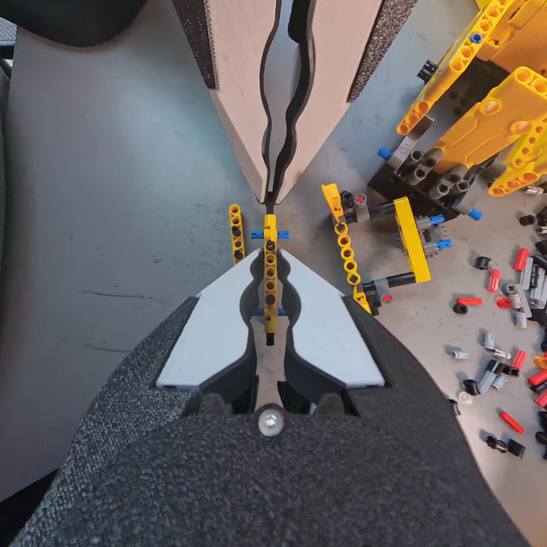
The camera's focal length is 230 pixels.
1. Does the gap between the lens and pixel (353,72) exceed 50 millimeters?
Yes
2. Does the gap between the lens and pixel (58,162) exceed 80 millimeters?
Yes
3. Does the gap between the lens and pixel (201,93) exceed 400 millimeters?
No
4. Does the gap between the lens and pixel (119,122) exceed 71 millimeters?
Yes
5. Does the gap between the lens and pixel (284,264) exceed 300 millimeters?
No
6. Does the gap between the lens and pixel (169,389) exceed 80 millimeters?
No
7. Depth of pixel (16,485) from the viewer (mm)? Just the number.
148
